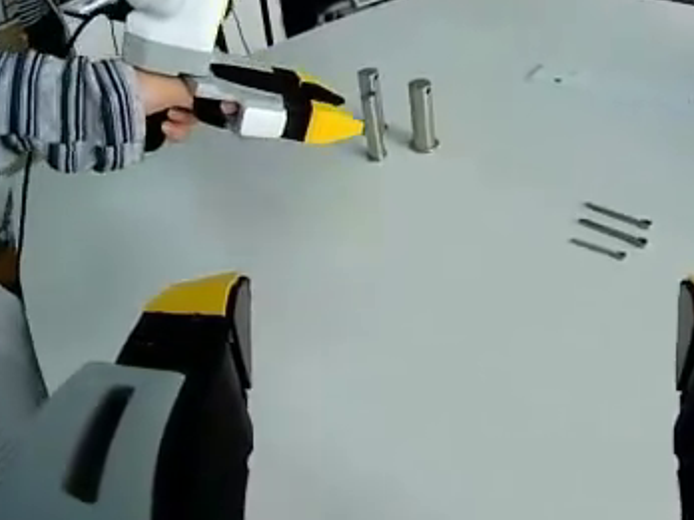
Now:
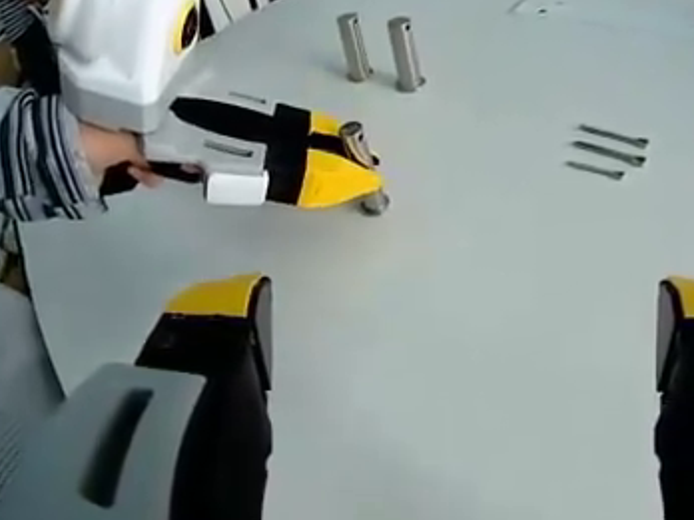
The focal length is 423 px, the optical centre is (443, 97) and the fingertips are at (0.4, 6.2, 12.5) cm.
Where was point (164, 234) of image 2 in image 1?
[155, 233]
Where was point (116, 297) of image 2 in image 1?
[102, 304]
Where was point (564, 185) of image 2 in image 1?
[568, 262]
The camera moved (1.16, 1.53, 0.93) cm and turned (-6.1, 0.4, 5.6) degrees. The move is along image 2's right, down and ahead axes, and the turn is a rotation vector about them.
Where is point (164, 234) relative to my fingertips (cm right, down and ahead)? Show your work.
Match in image 1: (155, 233)
Lens distortion: too large to triangulate
Depth by eye ≈ 24.8 cm
Right of the camera ≈ -20.4 cm
Down from the camera ≈ 10.0 cm
From the fingertips = (right, down, depth) − fingertips = (-20.4, 10.0, 24.8) − (0.4, 6.2, 12.5) = (-20.8, 3.8, 12.3) cm
Is that point where the fingertips would close? no
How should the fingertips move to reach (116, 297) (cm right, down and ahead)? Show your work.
Match in image 1: (102, 304)
Lens distortion: too large to triangulate
Depth by eye ≈ 19.7 cm
Right of the camera ≈ -22.2 cm
Down from the camera ≈ 13.6 cm
From the fingertips = (right, down, depth) − fingertips = (-22.2, 13.6, 19.7) − (0.4, 6.2, 12.5) = (-22.6, 7.4, 7.2) cm
Is that point where the fingertips would close? no
